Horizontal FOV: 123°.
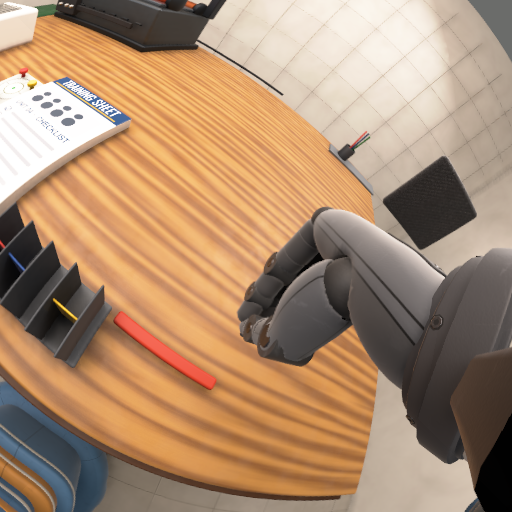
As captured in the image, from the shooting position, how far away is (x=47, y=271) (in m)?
0.23

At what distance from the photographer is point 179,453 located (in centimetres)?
24.8

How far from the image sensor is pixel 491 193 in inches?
57.63

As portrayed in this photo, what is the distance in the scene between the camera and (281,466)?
31.0 centimetres

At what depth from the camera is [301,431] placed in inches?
14.50

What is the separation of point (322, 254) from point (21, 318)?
1.214ft

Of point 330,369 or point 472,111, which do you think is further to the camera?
point 472,111

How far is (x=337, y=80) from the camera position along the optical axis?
156.0 centimetres

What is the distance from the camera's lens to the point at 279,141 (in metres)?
0.86

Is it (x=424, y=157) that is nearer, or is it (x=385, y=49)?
(x=385, y=49)

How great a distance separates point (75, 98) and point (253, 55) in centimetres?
190.8

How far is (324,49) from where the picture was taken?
1393 millimetres

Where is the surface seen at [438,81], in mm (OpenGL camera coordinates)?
(1537, 1470, -1192)

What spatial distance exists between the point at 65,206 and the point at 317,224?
1.351 ft

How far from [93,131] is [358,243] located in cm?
53.9

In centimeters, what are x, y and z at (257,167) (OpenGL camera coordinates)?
(0.4, 26.4, -67.8)

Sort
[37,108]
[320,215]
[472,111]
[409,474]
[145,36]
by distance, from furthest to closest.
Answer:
[472,111]
[409,474]
[145,36]
[37,108]
[320,215]

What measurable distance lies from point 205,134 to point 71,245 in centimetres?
48.4

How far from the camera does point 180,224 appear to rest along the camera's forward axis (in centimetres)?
43.7

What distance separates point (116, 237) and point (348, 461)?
2.235 ft

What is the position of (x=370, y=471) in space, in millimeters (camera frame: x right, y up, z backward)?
(819, -1541, -1061)

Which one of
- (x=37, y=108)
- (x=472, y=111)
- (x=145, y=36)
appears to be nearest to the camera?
(x=37, y=108)

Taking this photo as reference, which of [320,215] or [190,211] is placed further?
[190,211]
